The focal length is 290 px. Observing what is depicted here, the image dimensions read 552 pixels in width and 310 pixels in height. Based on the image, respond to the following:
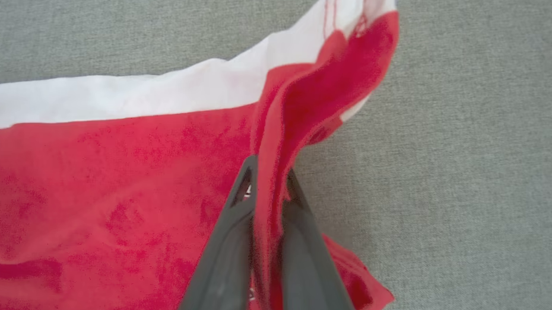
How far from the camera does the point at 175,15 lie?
176 mm

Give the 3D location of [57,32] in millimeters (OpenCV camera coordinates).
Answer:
(-145, -81, 182)

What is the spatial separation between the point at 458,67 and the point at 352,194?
9.4cm

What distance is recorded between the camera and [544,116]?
0.510 feet

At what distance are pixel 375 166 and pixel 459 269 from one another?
67mm

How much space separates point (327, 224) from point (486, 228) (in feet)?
0.271

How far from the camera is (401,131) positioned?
158 millimetres

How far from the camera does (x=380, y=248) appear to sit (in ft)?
0.509

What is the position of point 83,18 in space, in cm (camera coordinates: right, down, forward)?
(-12.8, -9.0, 18.2)

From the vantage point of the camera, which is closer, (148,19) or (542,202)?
(542,202)

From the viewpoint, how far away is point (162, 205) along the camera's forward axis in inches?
6.02

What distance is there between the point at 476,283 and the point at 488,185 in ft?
0.167

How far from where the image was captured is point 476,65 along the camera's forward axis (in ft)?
0.524

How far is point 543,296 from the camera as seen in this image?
149mm

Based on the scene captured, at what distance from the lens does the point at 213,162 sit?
0.155 m

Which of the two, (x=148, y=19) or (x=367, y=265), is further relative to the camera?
(x=148, y=19)

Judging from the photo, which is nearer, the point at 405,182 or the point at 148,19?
the point at 405,182

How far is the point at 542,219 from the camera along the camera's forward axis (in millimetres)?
151

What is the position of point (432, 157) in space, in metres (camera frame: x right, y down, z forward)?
(0.084, 0.001, 0.156)

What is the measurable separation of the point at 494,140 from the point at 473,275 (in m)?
0.072

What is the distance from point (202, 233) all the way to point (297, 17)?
0.134 metres
